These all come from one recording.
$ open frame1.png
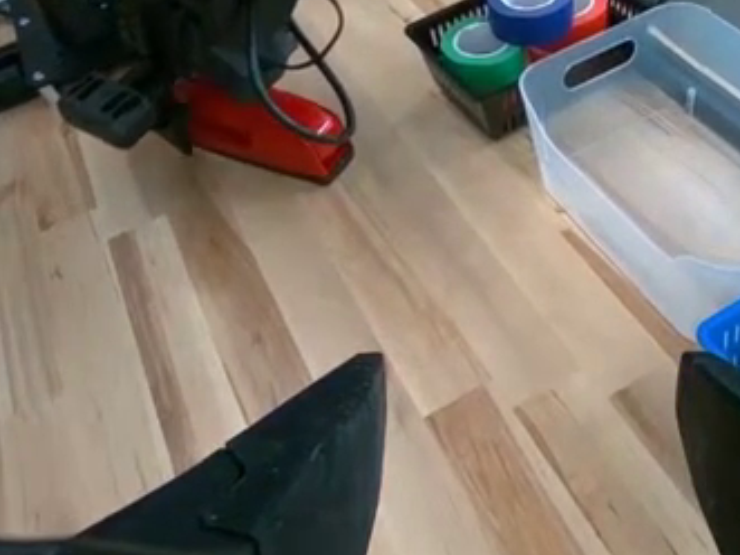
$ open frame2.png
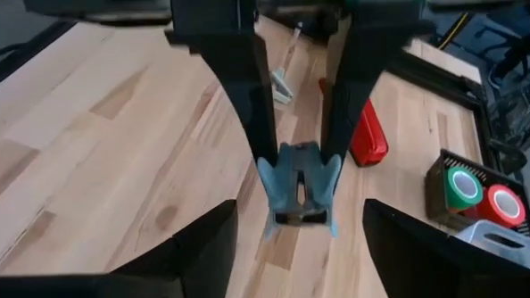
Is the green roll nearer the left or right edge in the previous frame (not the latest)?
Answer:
Right
